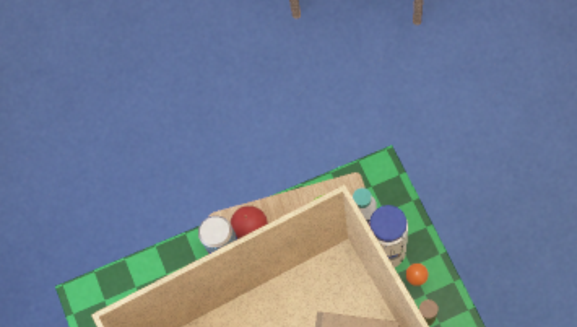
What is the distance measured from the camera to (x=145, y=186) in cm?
245.8

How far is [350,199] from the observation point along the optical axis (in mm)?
1201

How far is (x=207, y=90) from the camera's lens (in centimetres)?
256.9

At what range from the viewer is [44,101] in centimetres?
260.6

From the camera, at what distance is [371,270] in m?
1.32

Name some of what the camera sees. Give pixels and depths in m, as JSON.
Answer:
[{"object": "jar", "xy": [390, 231], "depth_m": 1.246}]

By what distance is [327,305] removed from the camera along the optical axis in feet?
4.46

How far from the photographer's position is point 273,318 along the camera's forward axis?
53.59 inches
